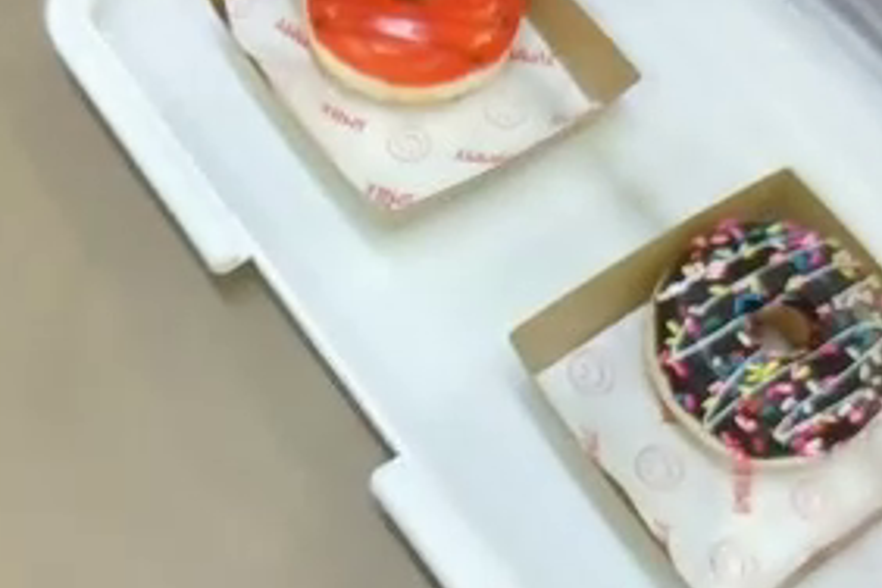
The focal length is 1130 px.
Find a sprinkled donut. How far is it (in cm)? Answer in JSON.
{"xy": [777, 339], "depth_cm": 40.9}
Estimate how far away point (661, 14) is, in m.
0.503
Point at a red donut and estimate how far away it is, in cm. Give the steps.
Pixel: (414, 1)
Opposite edges: (308, 9), (523, 9)
Span in pixels = 523 - 308 = 215 px
Real span ≈ 9.1 cm
Depth = focal length * real span / span in pixels = 1130 * 9.1 / 215 = 47.8 cm
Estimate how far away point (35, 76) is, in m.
0.480
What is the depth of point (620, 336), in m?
0.432
